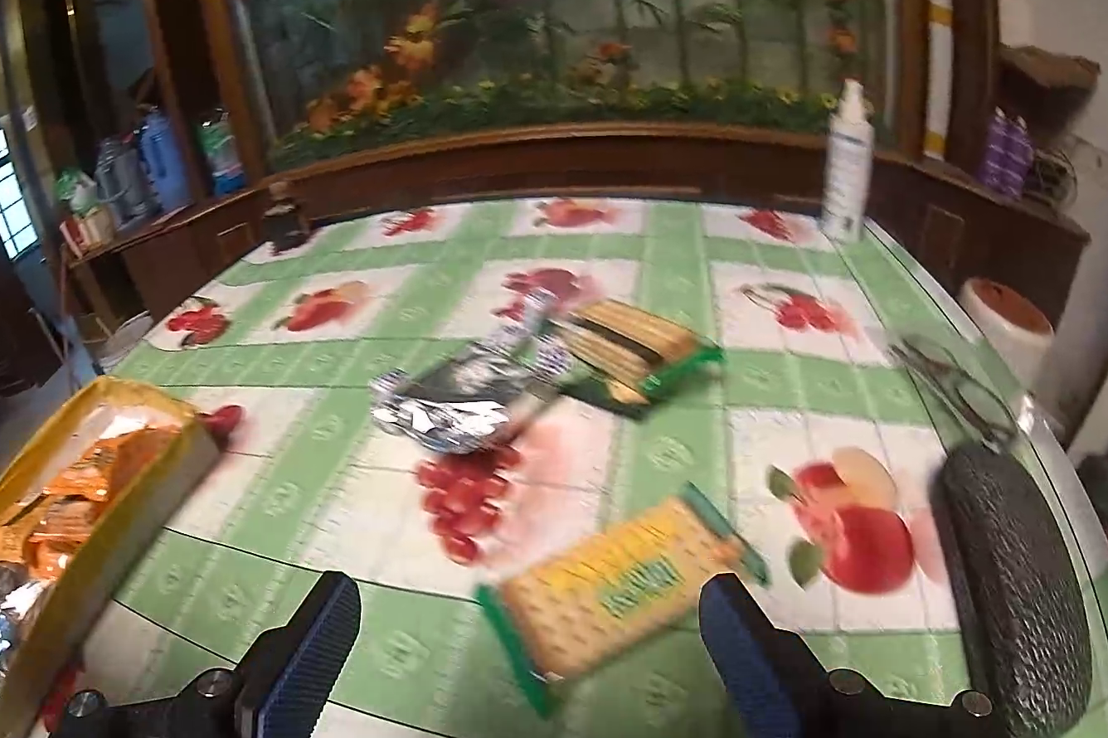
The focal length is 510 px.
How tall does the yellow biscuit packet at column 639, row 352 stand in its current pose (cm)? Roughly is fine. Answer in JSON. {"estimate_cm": 3}
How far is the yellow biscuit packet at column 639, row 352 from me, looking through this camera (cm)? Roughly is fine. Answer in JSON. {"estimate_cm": 27}
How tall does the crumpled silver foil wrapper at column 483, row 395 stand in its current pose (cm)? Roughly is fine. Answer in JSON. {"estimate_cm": 3}
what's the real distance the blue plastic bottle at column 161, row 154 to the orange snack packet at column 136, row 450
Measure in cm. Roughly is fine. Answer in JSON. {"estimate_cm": 157}
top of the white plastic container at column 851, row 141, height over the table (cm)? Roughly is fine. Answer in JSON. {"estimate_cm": 16}
